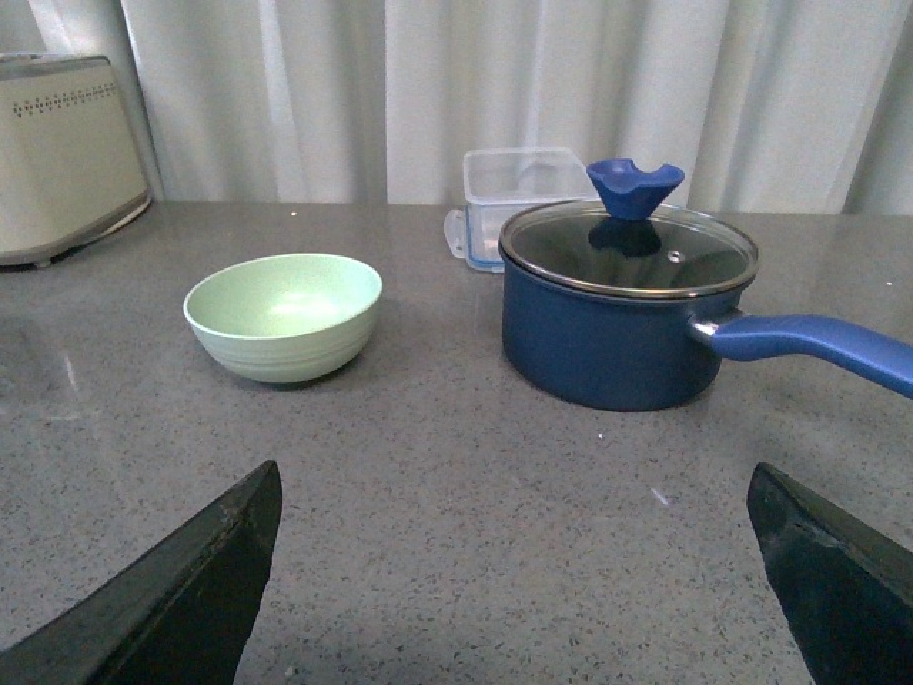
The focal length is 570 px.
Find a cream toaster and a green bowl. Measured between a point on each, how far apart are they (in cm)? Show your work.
Cream toaster: at (74, 184), depth ≈ 59.0 cm
Green bowl: at (283, 317), depth ≈ 44.6 cm
Offset in the image plane ≈ 30.3 cm
Depth offset = 59.0 - 44.6 = 14.4 cm
Straight-line distance = √(offset in the image plane² + depth offset²) = √(30.3² + 14.4²) = 33.5 cm
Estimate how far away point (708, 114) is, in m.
0.68
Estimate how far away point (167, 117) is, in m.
0.70
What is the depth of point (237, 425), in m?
0.35
